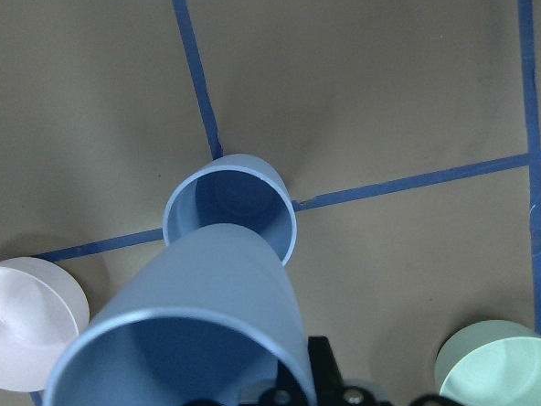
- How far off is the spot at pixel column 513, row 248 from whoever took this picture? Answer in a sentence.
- I'd say 14.0 in.
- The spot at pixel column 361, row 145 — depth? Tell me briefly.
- Maybe 13.3 in.
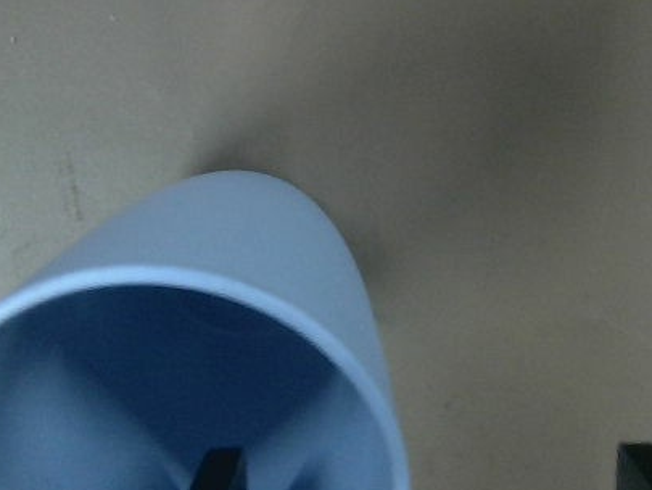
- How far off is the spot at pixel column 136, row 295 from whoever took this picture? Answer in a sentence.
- I'd say 8.3 in.
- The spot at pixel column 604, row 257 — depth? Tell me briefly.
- Maybe 8.5 in.
